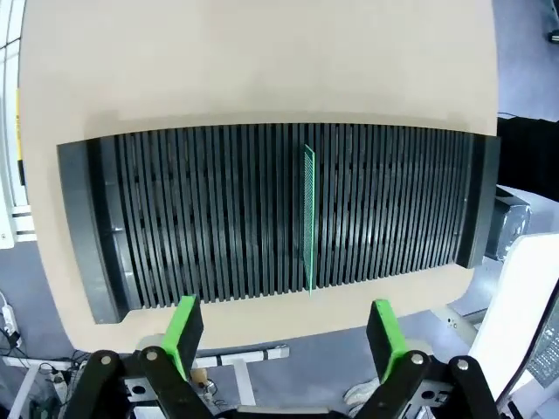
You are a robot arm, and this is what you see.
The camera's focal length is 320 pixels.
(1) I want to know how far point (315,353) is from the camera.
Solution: 154.1 cm
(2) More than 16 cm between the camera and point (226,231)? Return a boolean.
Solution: True
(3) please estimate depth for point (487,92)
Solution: 34.6 cm
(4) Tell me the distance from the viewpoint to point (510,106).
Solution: 140.7 cm
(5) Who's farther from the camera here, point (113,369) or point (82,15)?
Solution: Point (82,15)
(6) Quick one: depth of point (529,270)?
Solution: 51.3 cm
